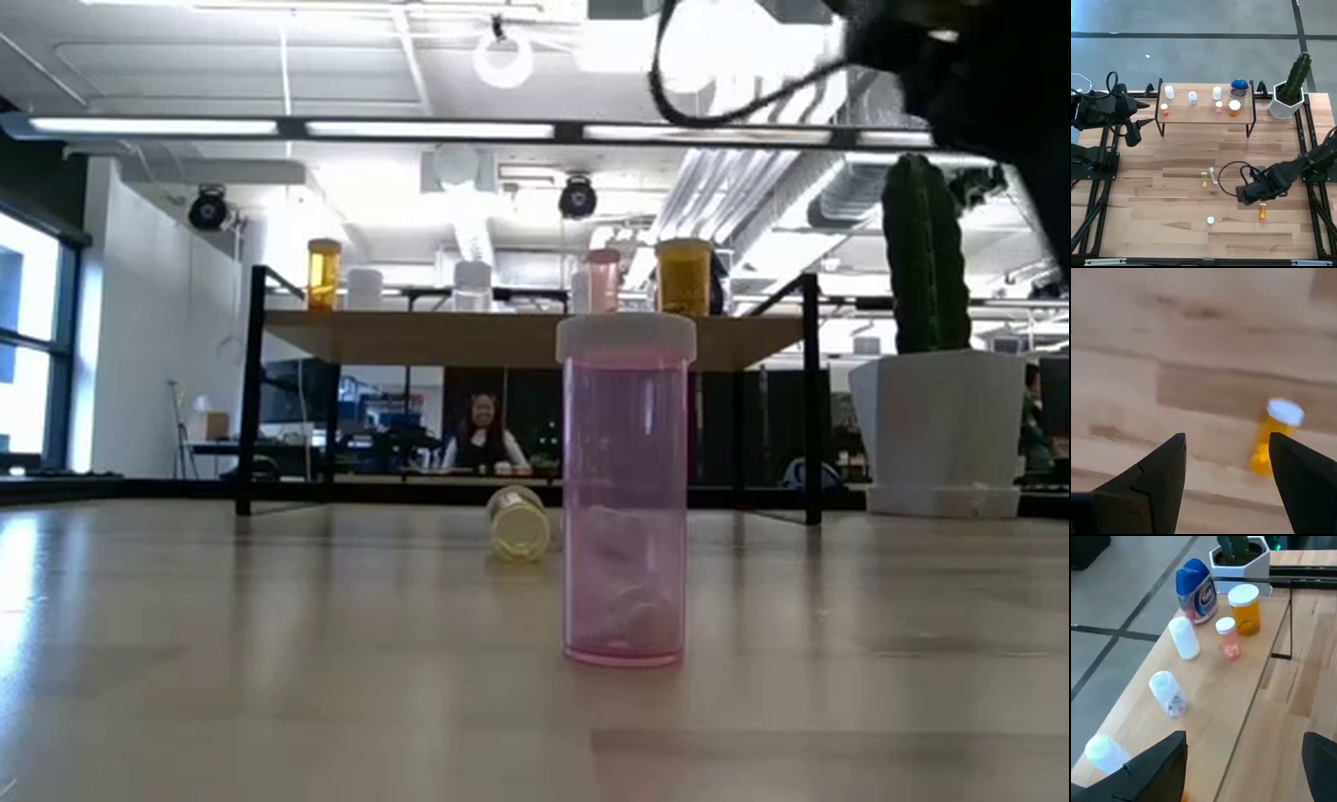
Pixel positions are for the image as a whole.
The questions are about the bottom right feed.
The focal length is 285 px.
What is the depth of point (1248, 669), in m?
0.41
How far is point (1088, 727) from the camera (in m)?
1.69
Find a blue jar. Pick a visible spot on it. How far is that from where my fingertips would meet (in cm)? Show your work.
Where the fingertips would meet: at (1250, 745), depth ≈ 11.0 cm
Blue jar: at (1195, 590), depth ≈ 43.9 cm
Forward = object depth - fingertip depth = 43.9 - 11.0 = 32.9 cm
Right of the fingertips ≈ -5.6 cm
Down from the fingertips ≈ -18.4 cm
Distance = √(forward² + right² + down²) = √(32.9² + (-5.6)² + (-18.4)²) = 38.1 cm
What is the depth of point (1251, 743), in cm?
50.2
